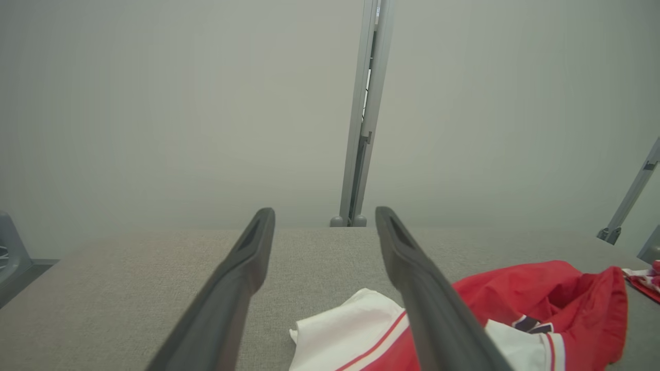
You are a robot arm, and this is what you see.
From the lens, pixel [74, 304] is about 11 inches away.
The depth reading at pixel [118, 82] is 22 inches.
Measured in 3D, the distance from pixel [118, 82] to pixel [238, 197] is 15 inches.
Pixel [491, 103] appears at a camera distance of 27 inches.
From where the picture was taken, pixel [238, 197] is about 28 inches away.
